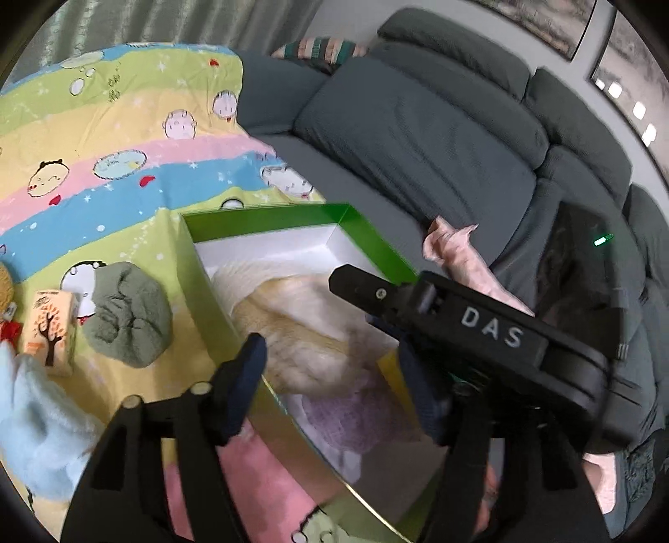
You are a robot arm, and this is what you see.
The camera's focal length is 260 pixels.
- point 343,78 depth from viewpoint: 58.8 cm
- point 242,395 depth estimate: 7.4 cm
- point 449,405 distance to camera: 6.1 cm
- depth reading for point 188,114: 38.8 cm
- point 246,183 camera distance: 36.5 cm
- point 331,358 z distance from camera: 13.3 cm
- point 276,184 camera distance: 41.6 cm
